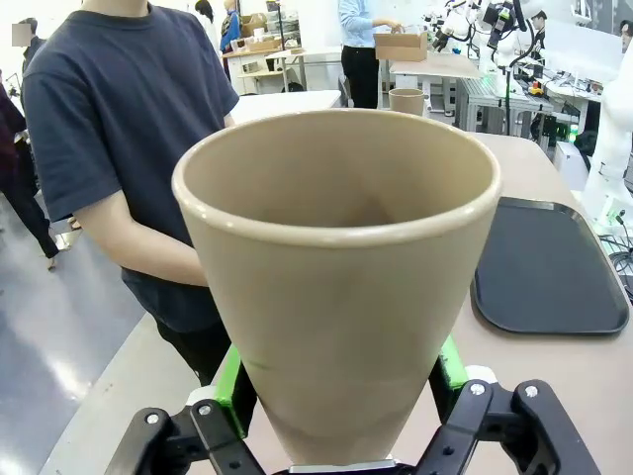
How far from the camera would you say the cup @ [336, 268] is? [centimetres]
about 6.0 cm
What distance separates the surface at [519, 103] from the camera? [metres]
about 1.867 m
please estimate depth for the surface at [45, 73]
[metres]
about 0.344 m
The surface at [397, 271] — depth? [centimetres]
about 6.1 cm
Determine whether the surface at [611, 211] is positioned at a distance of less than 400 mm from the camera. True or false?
false
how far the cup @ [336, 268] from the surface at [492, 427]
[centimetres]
about 7.5 cm
